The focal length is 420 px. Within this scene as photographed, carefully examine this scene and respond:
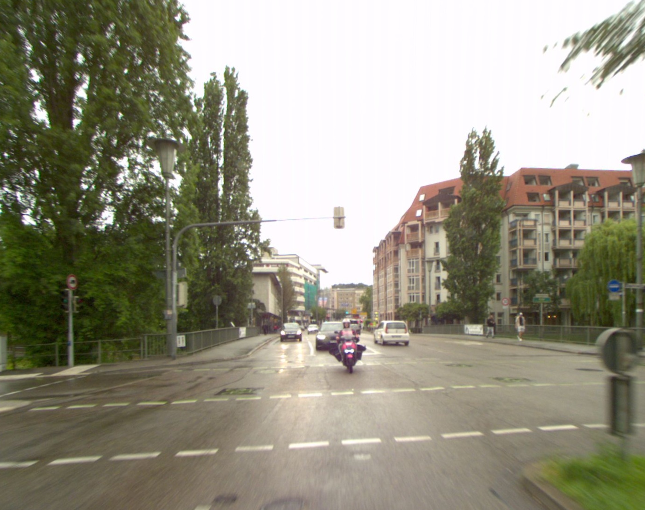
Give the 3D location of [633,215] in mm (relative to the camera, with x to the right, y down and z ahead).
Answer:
(45704, -5485, 62236)

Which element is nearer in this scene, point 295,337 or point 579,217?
point 295,337

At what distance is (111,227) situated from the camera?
2032cm

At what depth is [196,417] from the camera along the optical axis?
24.8ft

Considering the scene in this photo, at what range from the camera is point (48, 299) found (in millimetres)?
16987

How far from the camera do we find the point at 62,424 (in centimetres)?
748

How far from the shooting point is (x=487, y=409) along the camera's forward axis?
7471 mm

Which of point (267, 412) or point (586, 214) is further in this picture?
point (586, 214)

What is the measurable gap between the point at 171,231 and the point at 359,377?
1143 cm

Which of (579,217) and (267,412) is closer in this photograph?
(267,412)

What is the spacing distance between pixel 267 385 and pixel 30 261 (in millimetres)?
11163

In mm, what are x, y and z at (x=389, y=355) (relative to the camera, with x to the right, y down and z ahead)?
(3126, 4716, 19189)

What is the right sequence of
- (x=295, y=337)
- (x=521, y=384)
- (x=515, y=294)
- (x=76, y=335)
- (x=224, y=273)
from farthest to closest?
(x=515, y=294) > (x=224, y=273) > (x=295, y=337) > (x=76, y=335) > (x=521, y=384)

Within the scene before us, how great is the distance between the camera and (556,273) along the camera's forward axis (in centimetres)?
5285

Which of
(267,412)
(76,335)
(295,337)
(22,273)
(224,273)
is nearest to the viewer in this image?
(267,412)

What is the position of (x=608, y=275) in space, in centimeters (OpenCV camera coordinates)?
(3365, 259, 4872)

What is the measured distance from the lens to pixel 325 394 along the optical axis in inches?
366

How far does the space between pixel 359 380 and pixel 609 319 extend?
49.7 meters

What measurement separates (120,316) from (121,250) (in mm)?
2700

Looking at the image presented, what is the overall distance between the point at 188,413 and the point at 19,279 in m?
12.3

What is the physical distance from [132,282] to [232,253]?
29817 mm

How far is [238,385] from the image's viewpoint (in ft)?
37.3

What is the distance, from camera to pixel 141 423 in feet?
23.9
